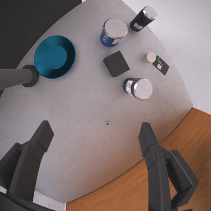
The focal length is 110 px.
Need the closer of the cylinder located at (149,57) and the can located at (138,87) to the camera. can
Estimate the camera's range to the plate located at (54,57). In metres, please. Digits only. 0.348
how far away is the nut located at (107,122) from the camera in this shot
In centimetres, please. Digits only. 43.9
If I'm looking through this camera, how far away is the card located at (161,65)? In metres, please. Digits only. 0.415
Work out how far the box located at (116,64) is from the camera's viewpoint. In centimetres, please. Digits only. 33.5
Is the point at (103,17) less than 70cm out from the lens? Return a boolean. True
